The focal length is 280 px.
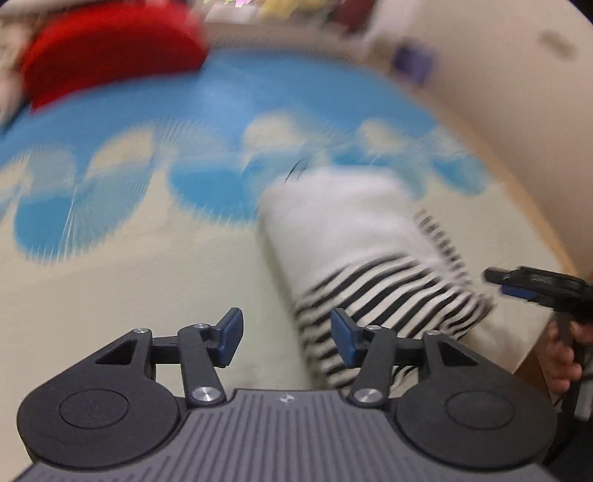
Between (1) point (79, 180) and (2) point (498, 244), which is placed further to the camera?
(2) point (498, 244)

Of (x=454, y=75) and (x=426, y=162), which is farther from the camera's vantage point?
(x=454, y=75)

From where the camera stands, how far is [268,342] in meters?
0.291

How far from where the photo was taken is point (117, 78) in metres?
0.537

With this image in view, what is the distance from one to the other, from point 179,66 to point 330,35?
3.121 ft

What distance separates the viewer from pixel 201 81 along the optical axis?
0.685 m

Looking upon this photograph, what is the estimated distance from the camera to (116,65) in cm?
49.8

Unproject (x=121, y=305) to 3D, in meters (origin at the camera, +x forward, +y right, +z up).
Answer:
(0.271, -0.199, -0.067)

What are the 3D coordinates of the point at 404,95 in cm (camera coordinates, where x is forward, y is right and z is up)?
(97.7, 48.3, 65.3)

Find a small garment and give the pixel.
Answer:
[344,230]

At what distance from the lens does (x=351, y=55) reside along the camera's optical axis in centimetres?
119.6

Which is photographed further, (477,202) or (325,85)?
(325,85)

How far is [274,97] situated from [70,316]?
704 mm

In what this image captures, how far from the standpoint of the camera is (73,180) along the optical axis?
0.376 m

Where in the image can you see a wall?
(500, 74)

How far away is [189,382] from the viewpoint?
0.210 feet

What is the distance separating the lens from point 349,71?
3.407 ft

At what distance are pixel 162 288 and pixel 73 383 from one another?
0.267m

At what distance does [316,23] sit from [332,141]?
106.5cm
